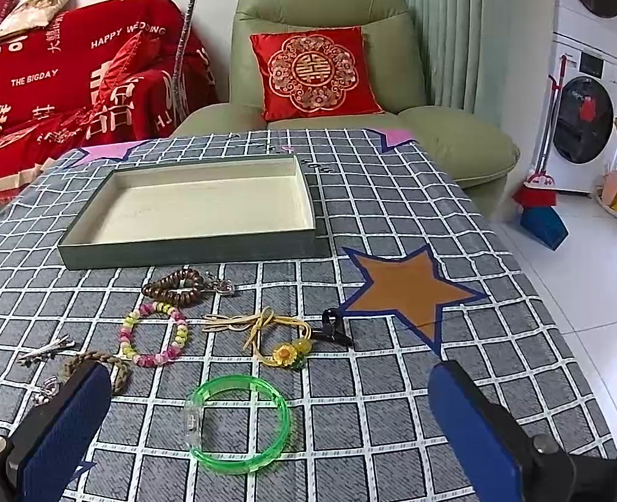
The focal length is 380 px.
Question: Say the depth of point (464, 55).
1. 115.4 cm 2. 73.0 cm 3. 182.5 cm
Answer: 1.

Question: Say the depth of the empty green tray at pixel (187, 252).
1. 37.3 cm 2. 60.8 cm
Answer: 1.

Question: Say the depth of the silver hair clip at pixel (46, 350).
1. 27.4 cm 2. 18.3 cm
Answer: 1.

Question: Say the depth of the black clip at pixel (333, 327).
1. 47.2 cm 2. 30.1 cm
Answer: 2.

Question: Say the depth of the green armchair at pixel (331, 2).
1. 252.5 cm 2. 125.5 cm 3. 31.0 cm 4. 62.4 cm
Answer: 2.

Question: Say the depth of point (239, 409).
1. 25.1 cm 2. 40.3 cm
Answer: 1.

